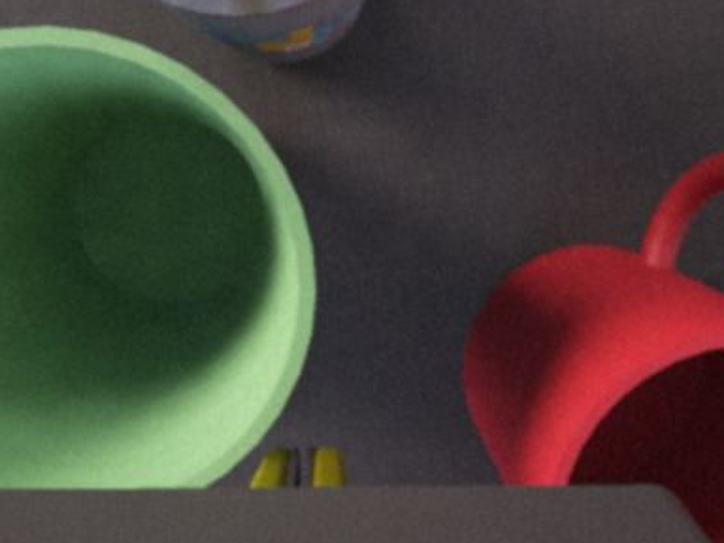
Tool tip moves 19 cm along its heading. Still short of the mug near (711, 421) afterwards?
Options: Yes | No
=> No
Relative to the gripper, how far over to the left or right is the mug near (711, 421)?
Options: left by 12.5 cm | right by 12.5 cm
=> right by 12.5 cm
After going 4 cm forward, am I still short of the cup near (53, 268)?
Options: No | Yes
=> Yes
